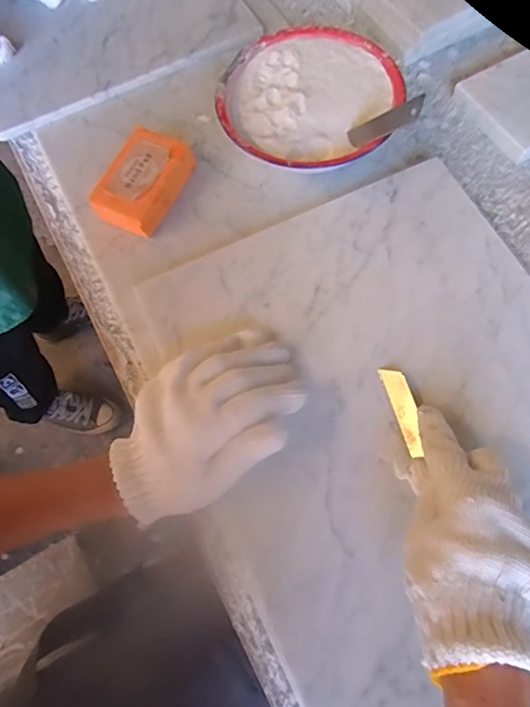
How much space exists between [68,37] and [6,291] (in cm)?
38.4

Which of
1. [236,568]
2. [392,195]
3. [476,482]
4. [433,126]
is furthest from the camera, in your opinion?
[433,126]

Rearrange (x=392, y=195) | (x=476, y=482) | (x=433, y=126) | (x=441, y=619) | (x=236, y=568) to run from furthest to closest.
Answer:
(x=433, y=126), (x=392, y=195), (x=236, y=568), (x=476, y=482), (x=441, y=619)

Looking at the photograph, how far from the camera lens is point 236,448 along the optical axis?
1.068ft

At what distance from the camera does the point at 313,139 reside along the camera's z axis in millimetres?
444

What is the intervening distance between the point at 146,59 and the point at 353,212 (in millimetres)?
300

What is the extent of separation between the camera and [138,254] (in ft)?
1.443

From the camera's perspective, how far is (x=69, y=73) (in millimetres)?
527

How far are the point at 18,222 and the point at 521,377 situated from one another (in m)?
0.695

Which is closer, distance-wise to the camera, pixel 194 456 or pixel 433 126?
pixel 194 456

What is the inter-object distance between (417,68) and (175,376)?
0.450 metres

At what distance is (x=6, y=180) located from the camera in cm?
66.6

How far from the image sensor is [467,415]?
1.207ft

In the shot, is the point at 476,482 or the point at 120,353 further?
the point at 120,353

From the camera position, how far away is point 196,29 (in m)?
0.544

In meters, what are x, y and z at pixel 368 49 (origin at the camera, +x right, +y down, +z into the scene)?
(0.101, -0.296, 0.468)

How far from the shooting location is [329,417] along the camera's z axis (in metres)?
0.369

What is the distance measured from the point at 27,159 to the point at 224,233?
0.242 metres

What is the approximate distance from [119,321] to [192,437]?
6.18 inches

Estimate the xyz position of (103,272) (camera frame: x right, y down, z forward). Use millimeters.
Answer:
(-148, -74, 440)

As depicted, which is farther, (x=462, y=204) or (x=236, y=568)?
(x=462, y=204)

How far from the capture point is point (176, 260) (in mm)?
429

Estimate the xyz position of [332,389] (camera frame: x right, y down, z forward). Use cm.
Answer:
(5.3, 2.8, 37.6)
